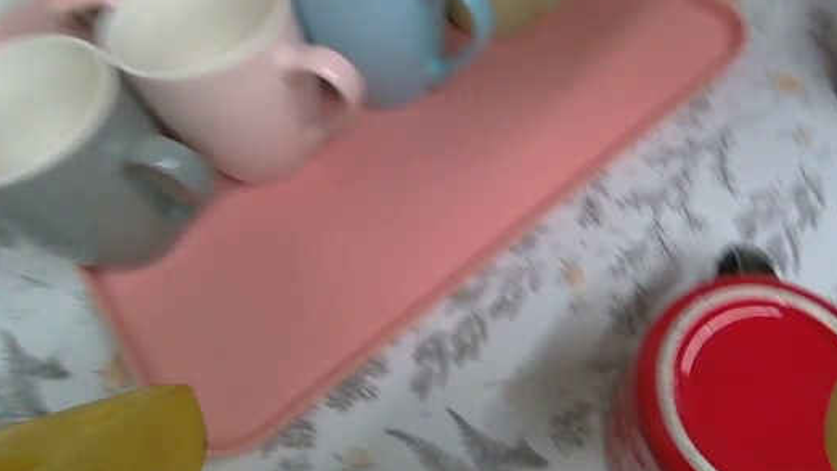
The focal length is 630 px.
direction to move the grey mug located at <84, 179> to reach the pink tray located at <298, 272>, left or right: right
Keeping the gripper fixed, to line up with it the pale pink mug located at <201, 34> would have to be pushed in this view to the right.
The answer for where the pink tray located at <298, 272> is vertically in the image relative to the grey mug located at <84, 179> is down.
